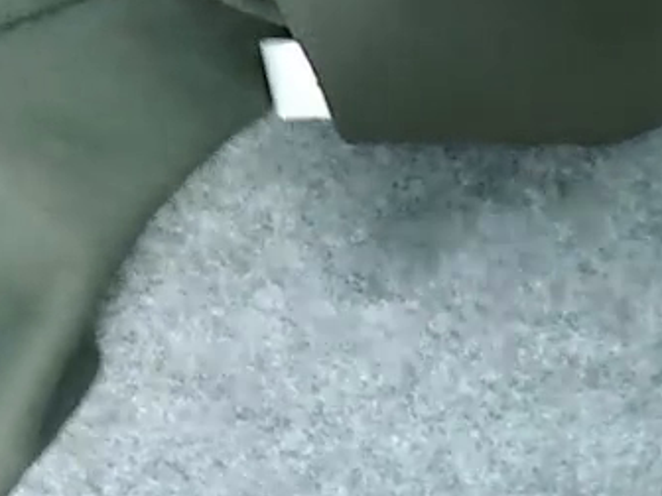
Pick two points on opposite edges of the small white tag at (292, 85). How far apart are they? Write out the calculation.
Actual size ≈ 1.4 cm
Edge pixels: (274, 38), (306, 121)
Size in the image = √((306 − 274)² + (121 − 38)²) = 89 px
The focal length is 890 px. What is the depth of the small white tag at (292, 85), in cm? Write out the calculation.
Depth = focal length × actual size / size in the image = 890 × 1.4 / 89 = 14.0 cm
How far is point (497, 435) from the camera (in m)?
0.188
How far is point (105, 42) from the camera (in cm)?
12.6
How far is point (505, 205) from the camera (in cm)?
16.8
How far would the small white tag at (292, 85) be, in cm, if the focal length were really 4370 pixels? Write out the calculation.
Depth = focal length × actual size / size in the image = 4370 × 1.4 / 89 = 68.7 cm
